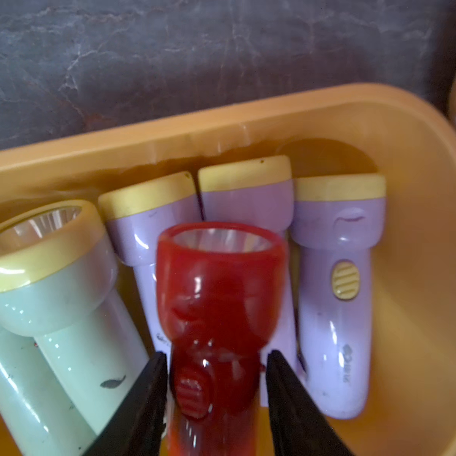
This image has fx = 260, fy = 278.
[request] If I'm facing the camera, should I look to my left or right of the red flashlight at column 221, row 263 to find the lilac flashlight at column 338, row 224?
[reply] left
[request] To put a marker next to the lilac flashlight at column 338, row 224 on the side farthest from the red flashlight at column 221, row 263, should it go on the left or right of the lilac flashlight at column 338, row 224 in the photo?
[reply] right
